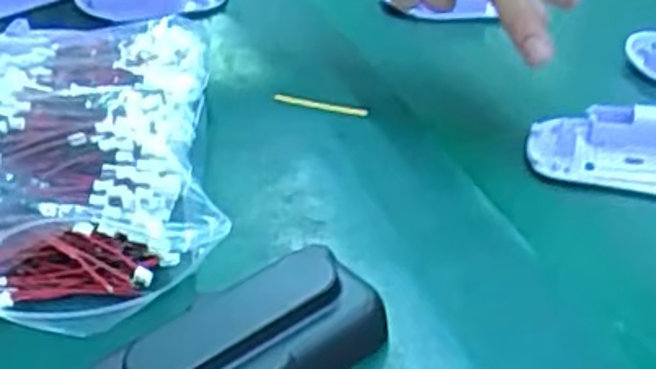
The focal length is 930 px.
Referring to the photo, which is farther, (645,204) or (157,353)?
(645,204)

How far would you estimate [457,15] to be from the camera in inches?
22.23

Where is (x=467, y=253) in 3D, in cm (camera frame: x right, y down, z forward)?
(5.6, 2.8, 37.4)

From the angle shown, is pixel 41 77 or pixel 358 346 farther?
pixel 41 77

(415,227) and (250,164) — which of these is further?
(250,164)

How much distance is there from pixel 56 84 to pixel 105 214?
9.1cm

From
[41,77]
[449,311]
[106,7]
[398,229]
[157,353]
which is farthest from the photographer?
[106,7]

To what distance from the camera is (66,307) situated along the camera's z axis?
36.7 cm

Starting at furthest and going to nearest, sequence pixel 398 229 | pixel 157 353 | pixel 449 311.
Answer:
pixel 398 229 > pixel 449 311 > pixel 157 353

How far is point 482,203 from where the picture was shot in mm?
407

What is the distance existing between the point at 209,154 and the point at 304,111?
6.2cm

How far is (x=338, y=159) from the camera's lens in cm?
43.6

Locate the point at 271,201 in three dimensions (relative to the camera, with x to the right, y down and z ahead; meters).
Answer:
(-0.025, 0.008, 0.417)

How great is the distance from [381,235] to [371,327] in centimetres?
5.6

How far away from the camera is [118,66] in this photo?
0.453 metres

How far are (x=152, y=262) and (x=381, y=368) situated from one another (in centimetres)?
10.5

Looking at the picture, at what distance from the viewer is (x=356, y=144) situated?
0.446m

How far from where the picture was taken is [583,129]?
44.8 centimetres

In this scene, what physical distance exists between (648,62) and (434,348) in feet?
0.790

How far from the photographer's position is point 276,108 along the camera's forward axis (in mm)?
488

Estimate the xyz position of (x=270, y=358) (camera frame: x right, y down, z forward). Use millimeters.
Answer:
(-20, 59, 312)

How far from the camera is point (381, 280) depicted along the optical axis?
0.361m

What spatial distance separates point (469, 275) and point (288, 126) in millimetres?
149
